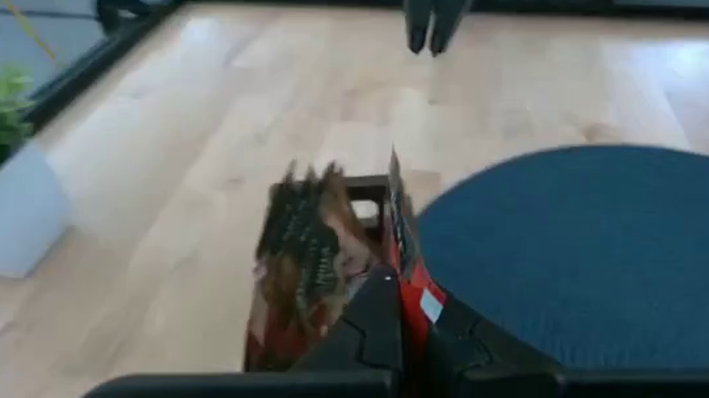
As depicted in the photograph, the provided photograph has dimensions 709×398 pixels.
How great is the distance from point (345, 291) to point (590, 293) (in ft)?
0.526

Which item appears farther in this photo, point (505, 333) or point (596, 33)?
point (596, 33)

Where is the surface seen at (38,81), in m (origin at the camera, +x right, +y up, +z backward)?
(-0.298, 0.111, -0.395)

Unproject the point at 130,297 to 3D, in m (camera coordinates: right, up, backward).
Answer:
(-0.133, -0.059, -0.249)

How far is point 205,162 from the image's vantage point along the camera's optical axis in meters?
0.333

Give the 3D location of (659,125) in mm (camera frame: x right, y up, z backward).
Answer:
(248, 60, -343)

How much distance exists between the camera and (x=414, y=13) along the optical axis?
0.476ft

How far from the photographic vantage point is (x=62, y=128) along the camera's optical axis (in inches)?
14.70

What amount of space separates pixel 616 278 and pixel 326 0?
0.454m

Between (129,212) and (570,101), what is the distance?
0.370m

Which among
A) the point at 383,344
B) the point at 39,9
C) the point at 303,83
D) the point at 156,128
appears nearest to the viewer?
the point at 383,344

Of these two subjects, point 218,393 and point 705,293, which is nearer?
point 218,393

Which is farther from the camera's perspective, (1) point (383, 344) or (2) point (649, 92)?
(2) point (649, 92)

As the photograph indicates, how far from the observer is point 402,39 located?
46.4 cm

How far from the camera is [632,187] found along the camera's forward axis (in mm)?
292

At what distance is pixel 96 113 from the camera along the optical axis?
388mm

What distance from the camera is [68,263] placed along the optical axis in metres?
0.268

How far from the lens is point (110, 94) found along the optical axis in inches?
16.11

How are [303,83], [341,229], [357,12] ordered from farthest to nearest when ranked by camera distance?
[357,12], [303,83], [341,229]

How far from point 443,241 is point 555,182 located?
99 millimetres

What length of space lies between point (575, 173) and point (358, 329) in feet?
0.937

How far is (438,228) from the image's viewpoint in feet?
0.901

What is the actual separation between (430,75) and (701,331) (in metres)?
0.290
